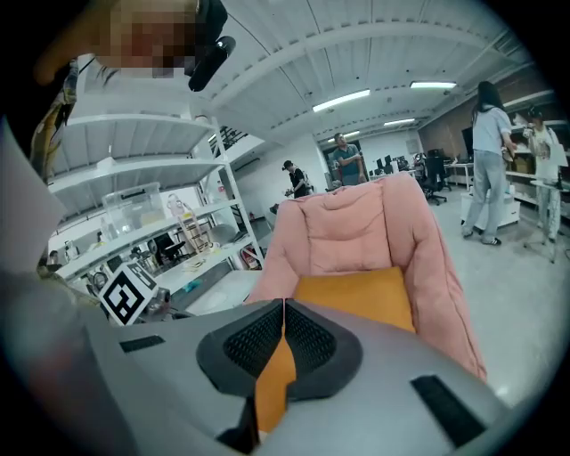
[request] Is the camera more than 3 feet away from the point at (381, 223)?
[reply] Nope
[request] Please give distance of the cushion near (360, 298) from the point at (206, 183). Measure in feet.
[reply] 6.1
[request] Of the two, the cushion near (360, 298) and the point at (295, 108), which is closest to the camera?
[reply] cushion near (360, 298)
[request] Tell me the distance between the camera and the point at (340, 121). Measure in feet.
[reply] 12.1
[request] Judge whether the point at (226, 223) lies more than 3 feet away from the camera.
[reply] Yep
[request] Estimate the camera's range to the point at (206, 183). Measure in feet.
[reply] 4.9
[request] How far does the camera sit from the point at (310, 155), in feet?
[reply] 14.2
